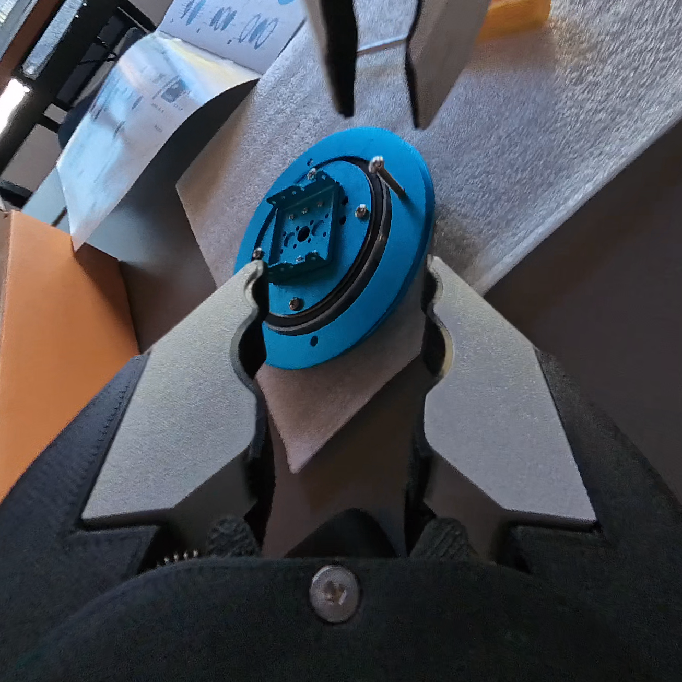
range pixel x=26, y=150 to the square bracket located at x=302, y=227: 345 cm
range pixel x=218, y=596 to pixel x=601, y=662: 4 cm
range pixel x=211, y=93 to pixel x=649, y=360: 34 cm
range pixel x=441, y=173 to pixel x=572, y=630: 18 cm
nearer of pixel x=211, y=93 and the square bracket located at x=302, y=227: The square bracket located at x=302, y=227
pixel x=441, y=173 depth estimate: 19 cm
farthest of pixel x=572, y=630 and pixel x=649, y=360: Pixel x=649, y=360
